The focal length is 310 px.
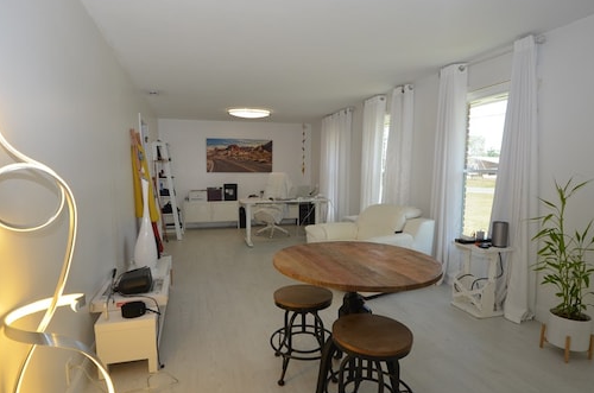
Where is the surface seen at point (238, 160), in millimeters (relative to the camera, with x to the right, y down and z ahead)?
(-1404, -823, 7161)

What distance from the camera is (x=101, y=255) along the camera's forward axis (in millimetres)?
2184

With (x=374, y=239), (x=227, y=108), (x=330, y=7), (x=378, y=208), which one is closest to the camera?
(x=330, y=7)

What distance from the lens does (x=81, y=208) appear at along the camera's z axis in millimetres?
1758

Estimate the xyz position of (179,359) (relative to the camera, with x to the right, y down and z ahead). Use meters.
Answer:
(-0.82, 1.13, 2.07)

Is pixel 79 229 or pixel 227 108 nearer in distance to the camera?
pixel 79 229

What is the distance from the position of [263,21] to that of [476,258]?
121 inches

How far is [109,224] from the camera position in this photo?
245cm

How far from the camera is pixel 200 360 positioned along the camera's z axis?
6.77 feet

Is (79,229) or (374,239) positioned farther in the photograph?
(374,239)

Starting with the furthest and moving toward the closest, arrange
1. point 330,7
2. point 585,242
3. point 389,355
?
point 585,242
point 330,7
point 389,355

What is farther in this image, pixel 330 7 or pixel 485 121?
pixel 485 121

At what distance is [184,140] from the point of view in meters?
6.74

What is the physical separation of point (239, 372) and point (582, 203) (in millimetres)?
2855

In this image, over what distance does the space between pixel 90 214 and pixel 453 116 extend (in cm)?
354

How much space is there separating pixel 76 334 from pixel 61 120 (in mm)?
1218

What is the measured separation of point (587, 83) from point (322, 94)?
2.86 metres

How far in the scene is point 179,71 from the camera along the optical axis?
11.3 feet

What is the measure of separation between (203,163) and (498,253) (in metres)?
5.66

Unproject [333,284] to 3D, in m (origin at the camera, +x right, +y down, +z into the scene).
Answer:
(0.16, 0.42, 1.49)

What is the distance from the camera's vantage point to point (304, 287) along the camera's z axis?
204 centimetres

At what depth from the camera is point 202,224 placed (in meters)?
6.90

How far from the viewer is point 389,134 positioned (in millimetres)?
4621
